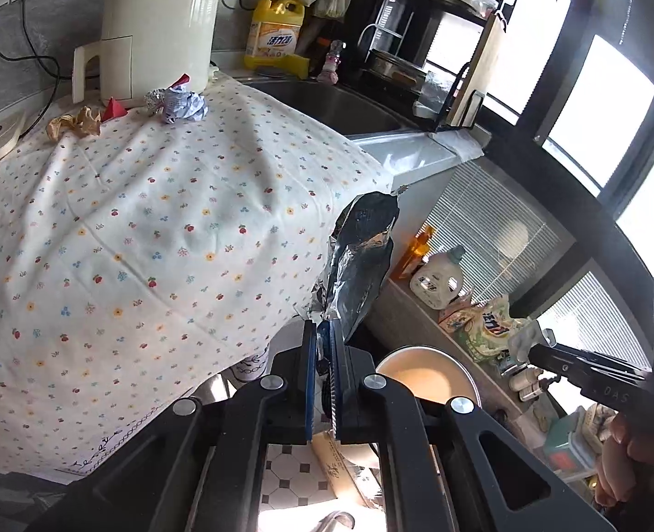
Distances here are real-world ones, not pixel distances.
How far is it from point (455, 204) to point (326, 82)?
570 millimetres

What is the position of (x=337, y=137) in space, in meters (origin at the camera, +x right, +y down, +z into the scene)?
(0.016, -0.184, 0.375)

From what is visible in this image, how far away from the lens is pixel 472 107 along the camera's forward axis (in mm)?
547

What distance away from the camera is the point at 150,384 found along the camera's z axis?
238 mm

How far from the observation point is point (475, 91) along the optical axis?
1.605 ft

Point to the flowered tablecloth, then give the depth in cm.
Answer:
[136,238], 19.3 cm

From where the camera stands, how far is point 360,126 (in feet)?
2.117

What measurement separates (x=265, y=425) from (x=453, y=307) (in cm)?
95.4

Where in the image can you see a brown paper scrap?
(74, 124)

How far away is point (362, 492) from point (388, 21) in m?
1.334

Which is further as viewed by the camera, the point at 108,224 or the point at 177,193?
the point at 177,193

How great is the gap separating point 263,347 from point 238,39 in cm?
74.2

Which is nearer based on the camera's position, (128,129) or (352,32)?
(128,129)

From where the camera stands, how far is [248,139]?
314 millimetres

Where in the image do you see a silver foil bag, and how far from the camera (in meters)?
(361,261), 0.131 meters

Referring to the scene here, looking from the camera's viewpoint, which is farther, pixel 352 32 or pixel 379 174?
pixel 352 32

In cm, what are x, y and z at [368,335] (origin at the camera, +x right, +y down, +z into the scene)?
(18.6, 30.7, 121.6)

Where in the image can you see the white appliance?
(159, 27)

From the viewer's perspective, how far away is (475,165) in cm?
74.3

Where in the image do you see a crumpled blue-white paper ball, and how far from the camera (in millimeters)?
(185, 105), 288 millimeters

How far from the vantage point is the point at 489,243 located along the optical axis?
2.689 ft

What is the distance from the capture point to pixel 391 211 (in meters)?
0.132
